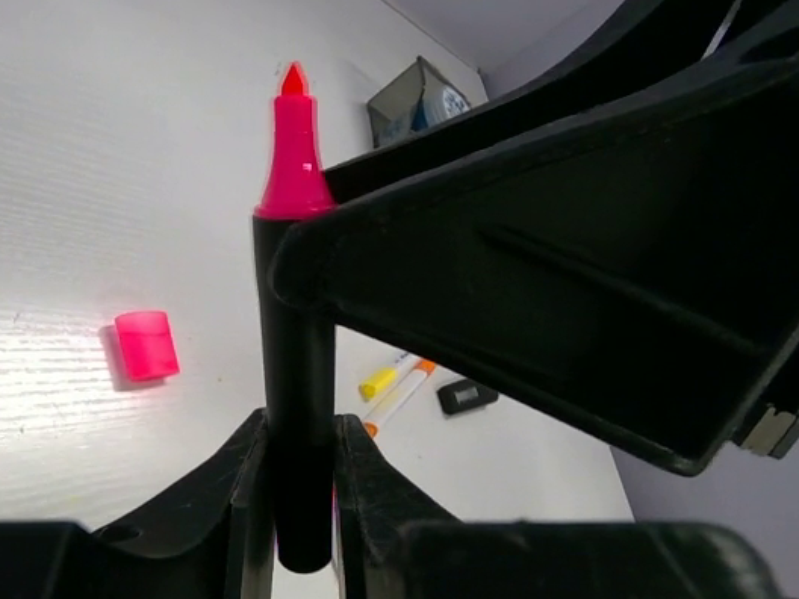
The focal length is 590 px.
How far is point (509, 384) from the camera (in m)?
0.10
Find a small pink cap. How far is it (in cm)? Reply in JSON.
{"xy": [146, 338], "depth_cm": 27.4}
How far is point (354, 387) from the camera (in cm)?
39.5
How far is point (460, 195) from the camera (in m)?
0.09
